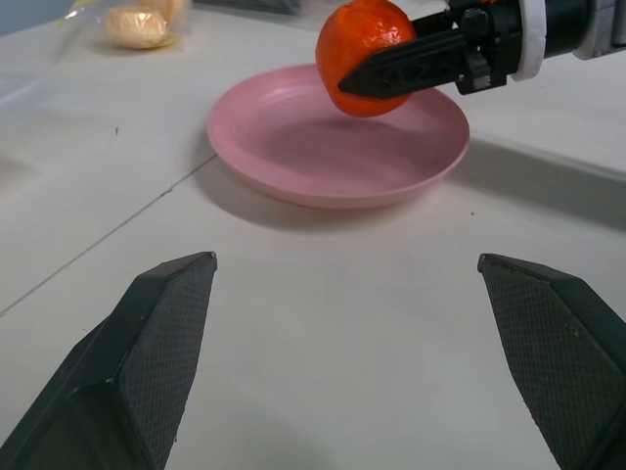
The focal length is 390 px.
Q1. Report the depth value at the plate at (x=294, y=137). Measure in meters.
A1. 0.305 meters

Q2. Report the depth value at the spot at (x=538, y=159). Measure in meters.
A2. 0.299 meters

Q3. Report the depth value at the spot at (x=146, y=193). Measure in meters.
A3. 0.266 meters

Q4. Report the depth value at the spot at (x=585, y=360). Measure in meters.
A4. 0.064 meters

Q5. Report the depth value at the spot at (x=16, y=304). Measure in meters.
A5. 0.202 meters

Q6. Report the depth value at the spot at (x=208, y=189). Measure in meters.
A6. 0.270 meters

